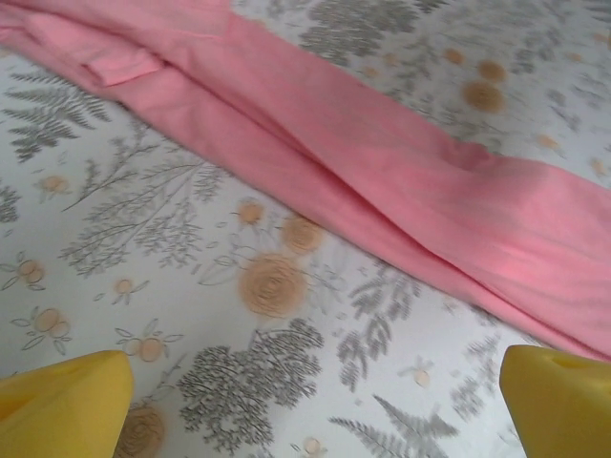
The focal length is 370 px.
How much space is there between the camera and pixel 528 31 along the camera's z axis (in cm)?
39.5

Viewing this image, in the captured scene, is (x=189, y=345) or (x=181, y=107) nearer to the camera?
(x=189, y=345)

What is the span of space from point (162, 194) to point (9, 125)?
0.418 ft

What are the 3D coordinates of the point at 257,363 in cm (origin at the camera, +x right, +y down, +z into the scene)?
(-2.9, 7.5, 21.0)

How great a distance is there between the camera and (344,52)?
13.54 inches

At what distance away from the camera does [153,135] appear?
0.28 metres

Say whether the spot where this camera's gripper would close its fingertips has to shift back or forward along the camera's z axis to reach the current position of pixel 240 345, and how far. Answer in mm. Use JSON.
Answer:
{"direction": "forward", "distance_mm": 119}

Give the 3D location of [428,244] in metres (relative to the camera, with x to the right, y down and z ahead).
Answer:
(0.079, 0.010, 0.245)

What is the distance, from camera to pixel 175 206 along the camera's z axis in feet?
0.82

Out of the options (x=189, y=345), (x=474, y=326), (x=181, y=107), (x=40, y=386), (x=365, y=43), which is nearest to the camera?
(x=40, y=386)

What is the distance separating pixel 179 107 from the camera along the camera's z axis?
28.9 cm

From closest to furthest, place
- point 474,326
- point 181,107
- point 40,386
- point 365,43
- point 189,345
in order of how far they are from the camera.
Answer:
point 40,386, point 189,345, point 474,326, point 181,107, point 365,43

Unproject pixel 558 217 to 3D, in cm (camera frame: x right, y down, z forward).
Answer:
(19.0, -1.0, 28.0)

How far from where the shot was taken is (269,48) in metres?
0.33

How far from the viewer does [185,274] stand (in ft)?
0.75

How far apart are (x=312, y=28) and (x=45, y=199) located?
273mm

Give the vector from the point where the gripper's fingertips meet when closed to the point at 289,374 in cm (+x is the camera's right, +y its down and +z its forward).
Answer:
(-1.3, 4.7, 11.5)

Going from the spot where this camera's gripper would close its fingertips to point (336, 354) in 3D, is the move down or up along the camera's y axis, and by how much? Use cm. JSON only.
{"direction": "down", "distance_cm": 3.9}

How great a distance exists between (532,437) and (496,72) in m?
0.36

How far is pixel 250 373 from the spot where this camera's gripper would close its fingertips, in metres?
0.13

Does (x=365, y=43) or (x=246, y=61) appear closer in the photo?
(x=246, y=61)

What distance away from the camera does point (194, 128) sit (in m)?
0.28

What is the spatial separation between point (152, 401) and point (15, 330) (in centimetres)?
8.7

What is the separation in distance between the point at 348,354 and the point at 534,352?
0.14 metres

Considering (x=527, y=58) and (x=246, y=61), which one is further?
(x=527, y=58)

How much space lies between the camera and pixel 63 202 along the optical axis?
242 mm

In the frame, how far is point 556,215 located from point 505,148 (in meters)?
0.07
